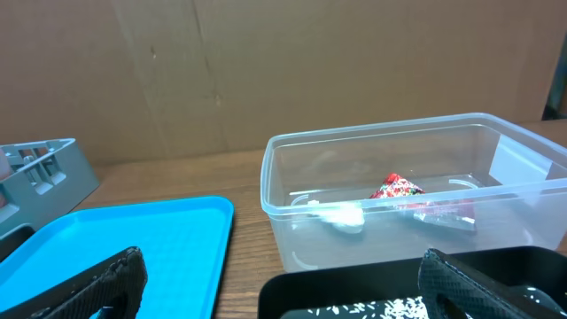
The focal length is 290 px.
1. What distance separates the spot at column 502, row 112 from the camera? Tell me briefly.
It's about 585 millimeters away.
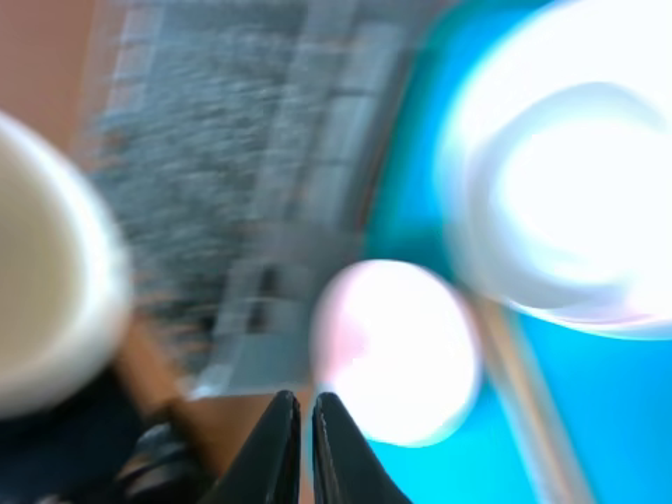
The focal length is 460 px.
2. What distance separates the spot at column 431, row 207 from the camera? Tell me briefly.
It's about 342 millimeters away.
